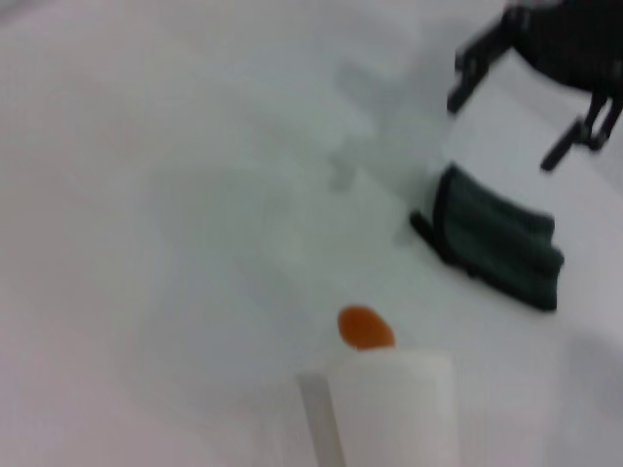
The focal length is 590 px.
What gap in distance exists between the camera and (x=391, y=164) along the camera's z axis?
0.51 metres

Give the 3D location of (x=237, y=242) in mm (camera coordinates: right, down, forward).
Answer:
(-47, 4, 405)

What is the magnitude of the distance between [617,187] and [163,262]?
18.19 inches

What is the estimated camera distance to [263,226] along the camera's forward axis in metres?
0.42

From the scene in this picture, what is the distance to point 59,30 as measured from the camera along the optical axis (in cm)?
47.4

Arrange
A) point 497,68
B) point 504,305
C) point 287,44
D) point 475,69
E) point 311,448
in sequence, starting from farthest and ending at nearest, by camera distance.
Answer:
point 497,68
point 287,44
point 504,305
point 475,69
point 311,448

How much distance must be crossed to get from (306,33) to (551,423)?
1.339 ft

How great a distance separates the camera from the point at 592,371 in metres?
0.44

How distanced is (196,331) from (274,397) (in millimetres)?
61

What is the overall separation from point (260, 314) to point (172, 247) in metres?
0.07

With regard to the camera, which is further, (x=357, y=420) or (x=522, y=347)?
(x=522, y=347)

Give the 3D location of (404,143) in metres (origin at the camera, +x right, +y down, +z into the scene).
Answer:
(0.089, -0.083, 0.530)

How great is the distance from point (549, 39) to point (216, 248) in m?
0.24

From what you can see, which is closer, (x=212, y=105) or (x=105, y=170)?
(x=105, y=170)

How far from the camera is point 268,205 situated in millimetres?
434

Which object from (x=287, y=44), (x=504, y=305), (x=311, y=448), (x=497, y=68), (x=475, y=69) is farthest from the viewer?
(x=497, y=68)

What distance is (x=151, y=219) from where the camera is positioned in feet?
1.29

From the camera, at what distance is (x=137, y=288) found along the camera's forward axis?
1.183 feet

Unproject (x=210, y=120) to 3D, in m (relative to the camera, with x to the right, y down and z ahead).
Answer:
(-0.074, -0.092, 0.468)

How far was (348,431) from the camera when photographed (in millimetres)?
347

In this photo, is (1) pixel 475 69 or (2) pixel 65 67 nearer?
(1) pixel 475 69

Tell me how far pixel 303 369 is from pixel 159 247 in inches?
4.74

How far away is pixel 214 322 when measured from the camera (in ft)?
1.19
